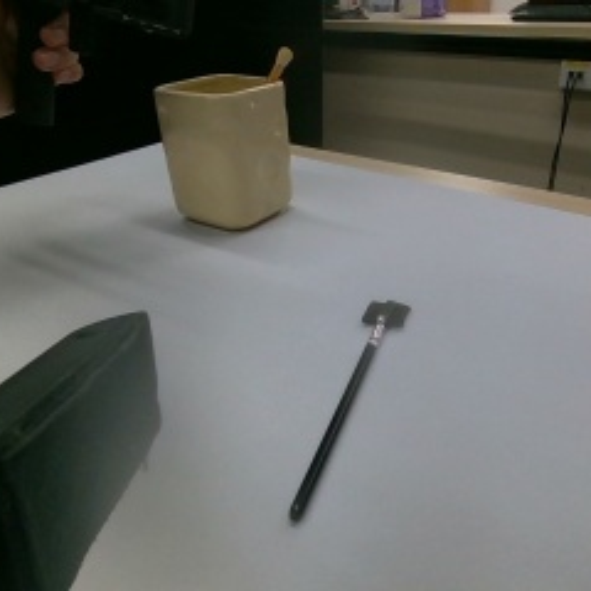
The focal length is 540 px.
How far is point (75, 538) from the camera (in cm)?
6.5
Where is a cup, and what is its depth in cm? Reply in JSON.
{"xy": [222, 109], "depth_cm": 38.9}
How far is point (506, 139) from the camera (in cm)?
155.6
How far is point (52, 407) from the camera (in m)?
0.062
